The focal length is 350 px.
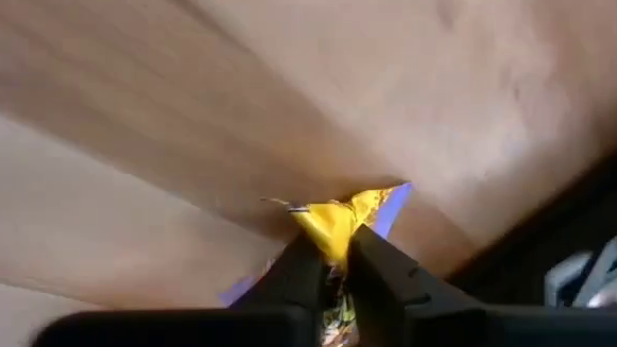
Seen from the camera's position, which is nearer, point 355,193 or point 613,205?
point 355,193

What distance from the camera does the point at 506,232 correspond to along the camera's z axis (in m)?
0.15

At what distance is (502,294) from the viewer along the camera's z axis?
0.14m

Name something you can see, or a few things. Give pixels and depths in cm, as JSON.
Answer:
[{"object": "yellow candy", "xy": [342, 220], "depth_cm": 9.5}]

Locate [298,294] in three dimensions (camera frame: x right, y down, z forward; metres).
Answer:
(-0.002, 0.022, 0.062)

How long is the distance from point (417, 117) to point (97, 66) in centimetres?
8.0

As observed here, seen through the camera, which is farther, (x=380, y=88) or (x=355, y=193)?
(x=355, y=193)

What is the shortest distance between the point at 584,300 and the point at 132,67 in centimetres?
18.3

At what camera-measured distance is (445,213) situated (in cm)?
12.8

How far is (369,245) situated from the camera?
87 mm

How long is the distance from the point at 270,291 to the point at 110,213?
0.05 meters

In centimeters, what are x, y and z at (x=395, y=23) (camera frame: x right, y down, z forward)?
(2.0, -3.5, 8.1)

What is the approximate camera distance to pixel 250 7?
2.79 inches

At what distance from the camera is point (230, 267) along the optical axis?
115 millimetres

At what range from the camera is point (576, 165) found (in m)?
0.13

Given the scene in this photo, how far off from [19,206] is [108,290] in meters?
0.04

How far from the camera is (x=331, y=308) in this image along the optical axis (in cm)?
9.6

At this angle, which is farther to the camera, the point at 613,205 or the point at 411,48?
the point at 613,205
